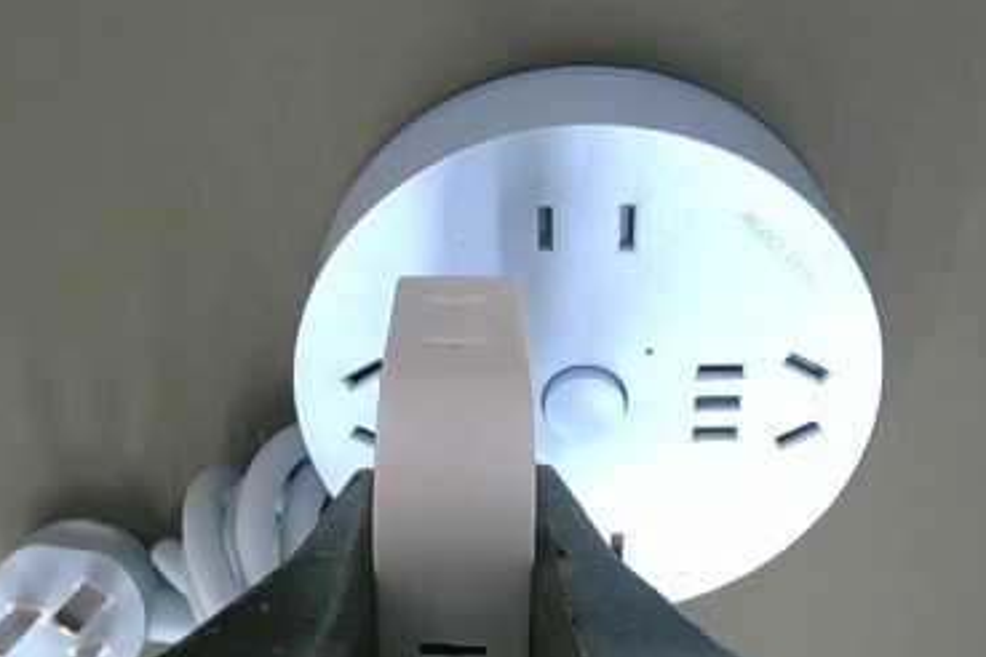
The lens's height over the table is 177 mm.
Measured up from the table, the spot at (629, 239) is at 29 mm.
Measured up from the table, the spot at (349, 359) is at 31 mm.
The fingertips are 62 mm off the table.
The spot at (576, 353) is 30 mm above the table.
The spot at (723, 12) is 0 mm above the table.
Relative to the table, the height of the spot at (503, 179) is 29 mm.
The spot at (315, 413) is 31 mm above the table.
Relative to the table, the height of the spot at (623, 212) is 29 mm.
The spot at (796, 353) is 29 mm above the table.
